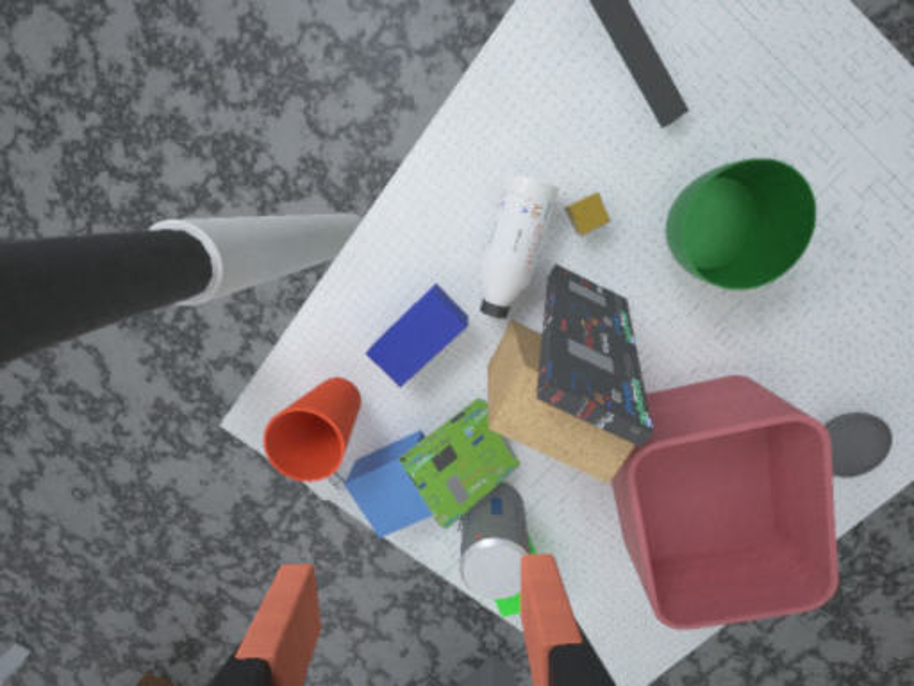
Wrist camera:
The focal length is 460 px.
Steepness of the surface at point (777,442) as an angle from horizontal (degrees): 90°
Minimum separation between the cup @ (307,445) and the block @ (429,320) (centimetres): 5 cm
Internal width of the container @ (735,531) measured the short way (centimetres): 17 cm
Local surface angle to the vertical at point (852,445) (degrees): 90°
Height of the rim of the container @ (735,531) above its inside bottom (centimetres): 9 cm
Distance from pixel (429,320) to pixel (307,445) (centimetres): 19 cm
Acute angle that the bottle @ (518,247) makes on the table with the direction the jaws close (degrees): 73°
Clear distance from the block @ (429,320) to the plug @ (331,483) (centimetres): 15 cm
